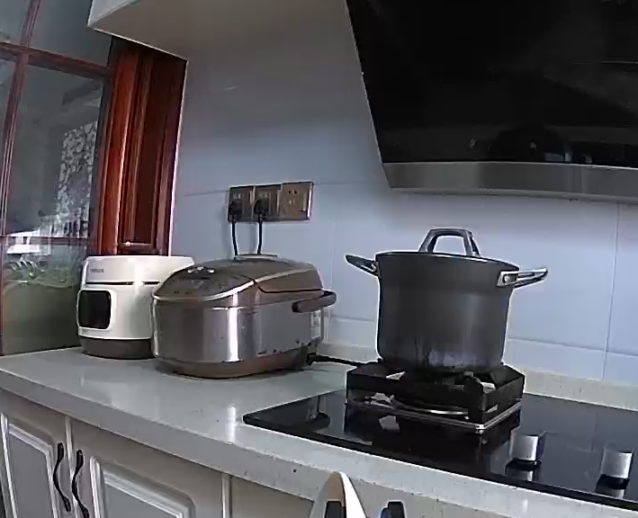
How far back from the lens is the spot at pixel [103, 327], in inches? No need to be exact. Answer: 44
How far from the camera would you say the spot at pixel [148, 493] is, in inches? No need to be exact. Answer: 28
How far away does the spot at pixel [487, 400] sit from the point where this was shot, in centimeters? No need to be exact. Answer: 67
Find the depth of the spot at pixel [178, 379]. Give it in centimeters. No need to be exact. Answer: 93
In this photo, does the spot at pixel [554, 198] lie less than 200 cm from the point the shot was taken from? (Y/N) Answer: Y.
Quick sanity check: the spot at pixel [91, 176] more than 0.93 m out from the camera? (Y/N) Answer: Y.
